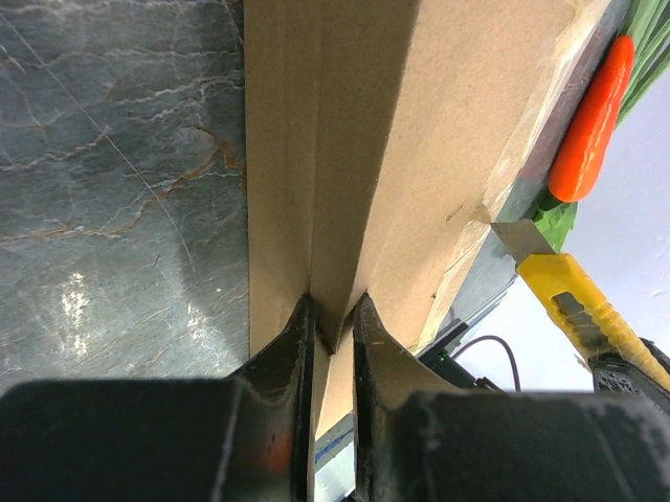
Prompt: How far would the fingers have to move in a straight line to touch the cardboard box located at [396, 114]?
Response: 3.4 inches

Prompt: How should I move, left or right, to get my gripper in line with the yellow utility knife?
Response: right

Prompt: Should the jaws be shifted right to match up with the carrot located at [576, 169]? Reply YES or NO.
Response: YES

